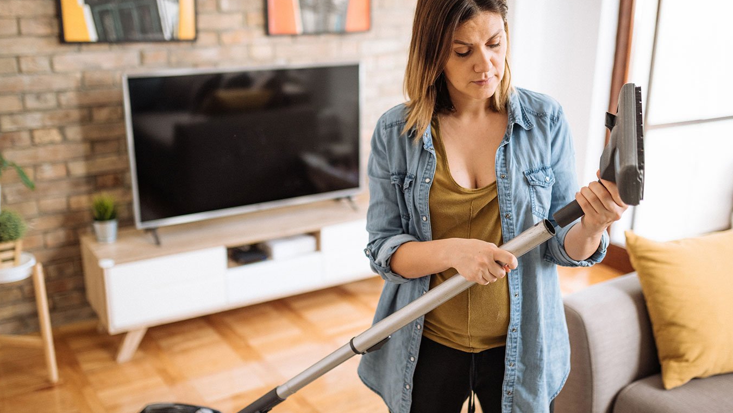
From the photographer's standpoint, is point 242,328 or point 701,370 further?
point 242,328

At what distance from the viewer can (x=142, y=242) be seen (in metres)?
2.93

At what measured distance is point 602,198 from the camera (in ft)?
3.42

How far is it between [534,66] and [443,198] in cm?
287

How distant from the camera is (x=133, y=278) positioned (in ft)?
9.16

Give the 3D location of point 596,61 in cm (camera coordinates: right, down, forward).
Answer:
(117, -73, 362)

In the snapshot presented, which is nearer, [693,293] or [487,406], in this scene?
[487,406]

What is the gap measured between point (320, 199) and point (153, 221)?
80 centimetres

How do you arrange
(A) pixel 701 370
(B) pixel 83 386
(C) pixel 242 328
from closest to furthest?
(A) pixel 701 370 < (B) pixel 83 386 < (C) pixel 242 328

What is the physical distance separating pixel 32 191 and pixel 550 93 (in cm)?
261

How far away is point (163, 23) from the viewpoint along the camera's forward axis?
297 cm

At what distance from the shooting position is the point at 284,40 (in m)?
3.30

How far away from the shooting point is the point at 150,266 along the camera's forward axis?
282 cm

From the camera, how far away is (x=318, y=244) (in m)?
3.26

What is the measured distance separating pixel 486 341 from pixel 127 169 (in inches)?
85.9

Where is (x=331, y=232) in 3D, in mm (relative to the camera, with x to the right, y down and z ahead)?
(-159, 115, 3239)

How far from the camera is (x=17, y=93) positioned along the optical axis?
276cm

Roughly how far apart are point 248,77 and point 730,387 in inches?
83.8

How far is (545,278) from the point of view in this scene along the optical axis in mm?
1322

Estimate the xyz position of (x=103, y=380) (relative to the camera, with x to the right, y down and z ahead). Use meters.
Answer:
(-0.98, 0.65, 2.70)

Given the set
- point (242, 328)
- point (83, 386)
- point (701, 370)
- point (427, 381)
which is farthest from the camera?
point (242, 328)

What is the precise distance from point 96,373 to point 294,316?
872 millimetres
